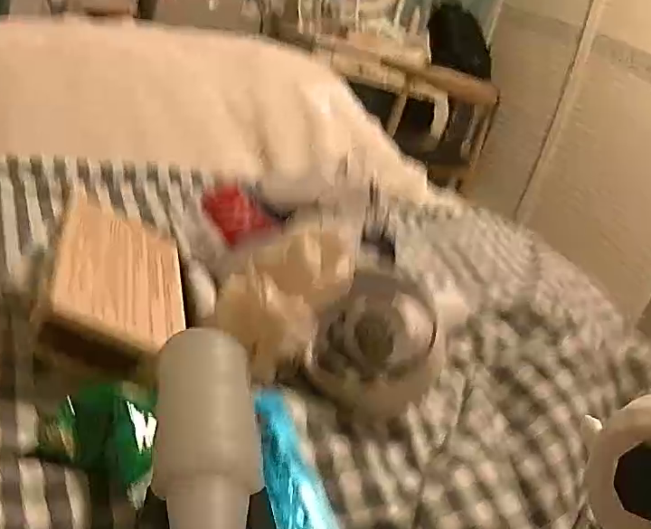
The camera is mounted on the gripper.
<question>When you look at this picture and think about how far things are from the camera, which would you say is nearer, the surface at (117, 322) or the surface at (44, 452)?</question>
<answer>The surface at (44, 452) is nearer the lens.</answer>
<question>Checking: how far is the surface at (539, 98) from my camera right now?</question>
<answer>That's 92.3 inches.</answer>
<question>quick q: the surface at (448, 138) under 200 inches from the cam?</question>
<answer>yes</answer>
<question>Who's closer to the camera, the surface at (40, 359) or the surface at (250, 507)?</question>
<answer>It's the surface at (250, 507).</answer>
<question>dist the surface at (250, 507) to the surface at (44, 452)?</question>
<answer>Roughly 5.5 inches in a straight line.</answer>
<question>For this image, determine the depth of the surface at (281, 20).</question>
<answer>Approximately 85.6 inches.</answer>
